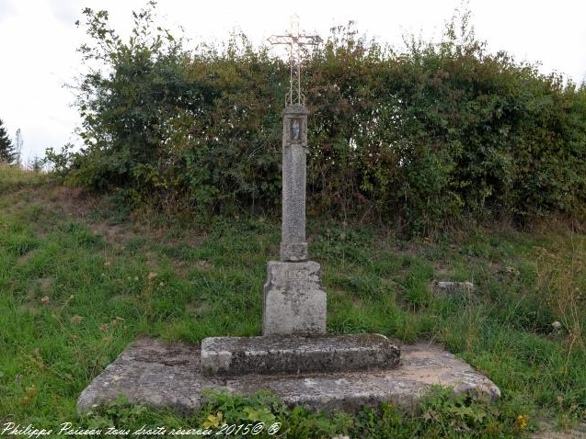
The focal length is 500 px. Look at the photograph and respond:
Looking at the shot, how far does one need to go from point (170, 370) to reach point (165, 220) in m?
3.53

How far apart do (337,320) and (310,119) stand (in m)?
3.27

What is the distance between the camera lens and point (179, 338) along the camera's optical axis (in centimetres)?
508

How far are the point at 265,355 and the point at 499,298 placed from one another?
10.5 ft

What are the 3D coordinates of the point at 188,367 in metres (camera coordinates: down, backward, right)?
(1.28, -4.31, -0.91)

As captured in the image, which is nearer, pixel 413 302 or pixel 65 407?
pixel 65 407

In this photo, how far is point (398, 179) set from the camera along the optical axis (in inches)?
295

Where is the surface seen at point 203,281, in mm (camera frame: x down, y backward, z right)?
(759, -6104, -1091)

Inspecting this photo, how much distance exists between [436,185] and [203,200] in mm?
3375

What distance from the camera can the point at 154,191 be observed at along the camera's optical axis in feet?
25.3

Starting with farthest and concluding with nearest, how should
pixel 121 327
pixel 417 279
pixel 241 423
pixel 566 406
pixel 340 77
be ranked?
pixel 340 77 > pixel 417 279 > pixel 121 327 > pixel 566 406 > pixel 241 423

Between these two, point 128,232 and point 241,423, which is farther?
point 128,232

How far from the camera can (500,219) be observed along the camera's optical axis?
8.19 metres

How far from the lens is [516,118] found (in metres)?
7.78

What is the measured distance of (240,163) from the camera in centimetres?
723

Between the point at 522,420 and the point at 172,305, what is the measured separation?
3679 millimetres

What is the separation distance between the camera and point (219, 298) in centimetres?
575

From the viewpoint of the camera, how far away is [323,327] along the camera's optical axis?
483 centimetres

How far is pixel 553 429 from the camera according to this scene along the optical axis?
3.63 metres

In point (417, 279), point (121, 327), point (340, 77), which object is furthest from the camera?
point (340, 77)

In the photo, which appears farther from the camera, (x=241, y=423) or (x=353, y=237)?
(x=353, y=237)

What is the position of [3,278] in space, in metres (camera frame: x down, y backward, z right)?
(0.72, -6.08, -3.53)

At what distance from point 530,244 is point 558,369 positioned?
3814 millimetres
